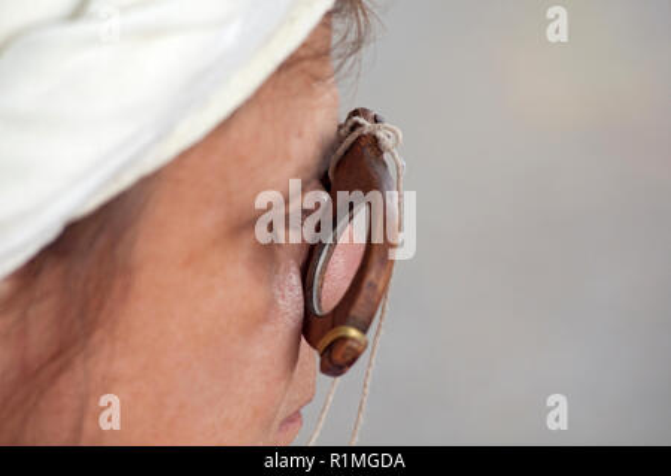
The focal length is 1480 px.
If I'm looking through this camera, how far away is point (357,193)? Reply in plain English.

The picture puts point (357,193) at a depth of 49.0 cm.

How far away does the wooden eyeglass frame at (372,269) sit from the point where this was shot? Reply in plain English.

The camera sees the wooden eyeglass frame at (372,269) at a depth of 45.0 cm.

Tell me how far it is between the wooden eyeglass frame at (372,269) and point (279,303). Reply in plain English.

The wooden eyeglass frame at (372,269) and point (279,303) sit about 5.3 cm from each other.

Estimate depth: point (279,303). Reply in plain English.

Point (279,303) lies at roughly 49.2 cm from the camera.

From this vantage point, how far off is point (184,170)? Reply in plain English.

The distance from the camera to point (184,170) is 48.1 cm.

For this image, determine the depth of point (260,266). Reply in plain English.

Along the camera's viewing axis, point (260,266) is 48.9 cm out.

